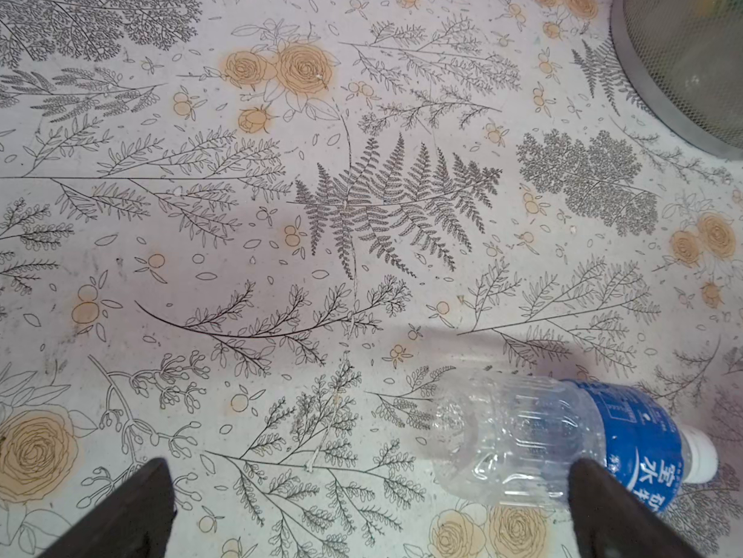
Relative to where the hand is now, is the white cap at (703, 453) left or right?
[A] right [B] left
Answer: [A]
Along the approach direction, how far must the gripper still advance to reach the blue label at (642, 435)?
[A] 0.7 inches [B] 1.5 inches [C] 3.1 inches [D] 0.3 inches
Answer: [C]
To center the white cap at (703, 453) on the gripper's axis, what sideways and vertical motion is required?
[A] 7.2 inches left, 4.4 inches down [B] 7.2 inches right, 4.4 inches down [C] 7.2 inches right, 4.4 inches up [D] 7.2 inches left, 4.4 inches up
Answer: [B]
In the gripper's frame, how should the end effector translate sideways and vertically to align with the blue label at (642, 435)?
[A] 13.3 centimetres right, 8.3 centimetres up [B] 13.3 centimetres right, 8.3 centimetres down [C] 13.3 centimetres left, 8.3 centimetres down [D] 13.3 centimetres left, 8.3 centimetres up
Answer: [B]
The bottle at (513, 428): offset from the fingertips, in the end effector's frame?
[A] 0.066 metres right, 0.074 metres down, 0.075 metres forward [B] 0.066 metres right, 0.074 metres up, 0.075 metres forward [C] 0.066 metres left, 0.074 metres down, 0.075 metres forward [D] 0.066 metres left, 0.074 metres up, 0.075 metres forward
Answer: [A]
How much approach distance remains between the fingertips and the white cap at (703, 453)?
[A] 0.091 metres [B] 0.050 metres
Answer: [A]
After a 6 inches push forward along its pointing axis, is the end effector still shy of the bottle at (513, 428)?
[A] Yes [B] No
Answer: [B]
